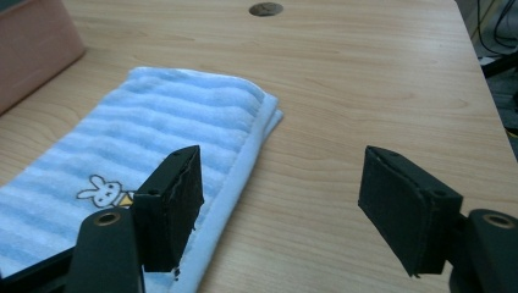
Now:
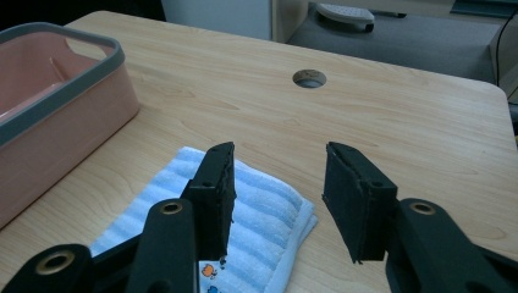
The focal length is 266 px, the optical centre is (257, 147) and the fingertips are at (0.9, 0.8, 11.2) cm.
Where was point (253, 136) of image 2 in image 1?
[211, 58]
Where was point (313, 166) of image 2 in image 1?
[275, 74]
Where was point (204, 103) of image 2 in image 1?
[157, 39]
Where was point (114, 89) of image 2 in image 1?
[49, 17]
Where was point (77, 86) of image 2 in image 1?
out of view
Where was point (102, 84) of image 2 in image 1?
[31, 7]
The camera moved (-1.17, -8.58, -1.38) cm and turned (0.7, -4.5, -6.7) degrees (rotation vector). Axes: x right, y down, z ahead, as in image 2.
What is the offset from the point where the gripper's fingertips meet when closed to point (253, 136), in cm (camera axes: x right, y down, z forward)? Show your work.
Match in image 1: (211, 58)
Lens distortion: small
With the camera's turn undone = (211, 58) rotated by (-0.7, 4.5, 6.7) degrees = (243, 59)
Shift in y = 59 - 136 = -77 px
Pixels from centre = 59 - 147 = -88 px
Depth = (focal length · move down - pixels from centre · move ahead) / shift = (266 · (-8.58) - (-88) · (-1.38)) / (-77) = (-2282.28 - 121.44) / (-77) = -2403.72 / (-77) = 31.2 cm
Right of the camera = (x - centre x) · depth / focal length = (253 - 257) · 31.2 / 266 = -0.5 cm
Down from the camera = (y - centre y) · depth / focal length = (136 - 147) · 31.2 / 266 = -1.3 cm
From the fingertips = (right, down, depth) - fingertips = (-0.5, -1.3, 31.2) - (0.9, 0.8, 11.2) = (-1.4, -2.1, 20.0) cm
Would closing now pinch that exact spot? no
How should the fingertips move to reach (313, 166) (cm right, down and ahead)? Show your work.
Match in image 1: (275, 74)
Lens distortion: small
With the camera's turn undone = (275, 74) rotated by (-0.7, 4.5, 6.7) degrees = (304, 81)
Shift in y = 81 - 166 = -85 px
Pixels from centre = 81 - 147 = -66 px
Depth = (focal length · move down - pixels from centre · move ahead) / shift = (266 · (-8.58) - (-66) · (-1.38)) / (-85) = (-2282.28 - 91.08) / (-85) = -2373.36 / (-85) = 27.9 cm
Right of the camera = (x - centre x) · depth / focal length = (313 - 257) · 27.9 / 266 = 5.9 cm
Down from the camera = (y - centre y) · depth / focal length = (166 - 147) · 27.9 / 266 = 2.0 cm
From the fingertips = (right, down, depth) - fingertips = (5.9, 2.0, 27.9) - (0.9, 0.8, 11.2) = (5.0, 1.2, 16.7) cm
Would closing now pinch that exact spot? no
